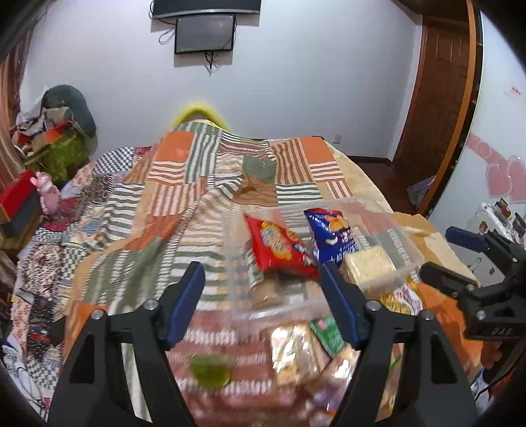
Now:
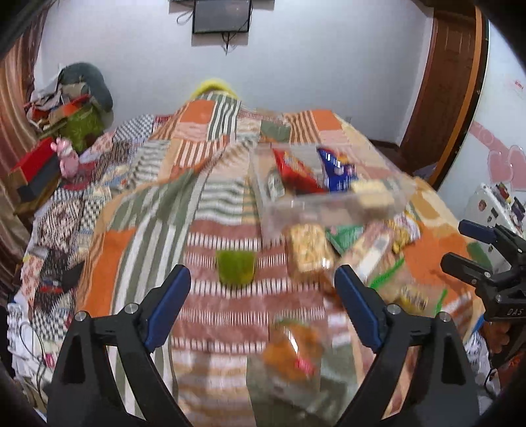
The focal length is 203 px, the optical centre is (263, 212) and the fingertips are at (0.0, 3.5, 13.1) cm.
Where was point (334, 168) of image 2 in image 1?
[326, 238]
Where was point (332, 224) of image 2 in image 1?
[321, 315]
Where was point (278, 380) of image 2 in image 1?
out of view
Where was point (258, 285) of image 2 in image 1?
[236, 385]
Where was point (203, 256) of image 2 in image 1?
[176, 352]
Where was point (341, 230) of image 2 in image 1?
[331, 324]
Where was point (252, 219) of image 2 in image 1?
[228, 305]
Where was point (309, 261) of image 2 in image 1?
[290, 374]
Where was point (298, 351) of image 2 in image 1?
out of view
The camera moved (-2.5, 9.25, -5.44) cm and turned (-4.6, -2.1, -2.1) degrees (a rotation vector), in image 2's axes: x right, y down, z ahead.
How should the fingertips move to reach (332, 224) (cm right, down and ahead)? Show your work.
In image 1: (321, 315)
Lens distortion: too large to triangulate
Estimated depth ≈ 28.1 cm
Right of the camera ≈ 9.9 cm
Down from the camera ≈ 1.8 cm
From the fingertips = (right, down, depth) − fingertips = (9.9, 1.8, 28.1) − (0.0, 3.5, 13.1) = (9.9, -1.7, 15.0) cm
Would closing now pinch that exact spot? no
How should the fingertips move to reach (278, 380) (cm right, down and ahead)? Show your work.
In image 1: out of view, so can't triangulate
Estimated depth ≈ 13.9 cm
Right of the camera ≈ 1.4 cm
Down from the camera ≈ 15.6 cm
From the fingertips = (right, down, depth) − fingertips = (1.4, 15.6, 13.9) − (0.0, 3.5, 13.1) = (1.4, 12.1, 0.8) cm
Would closing now pinch that exact spot? no
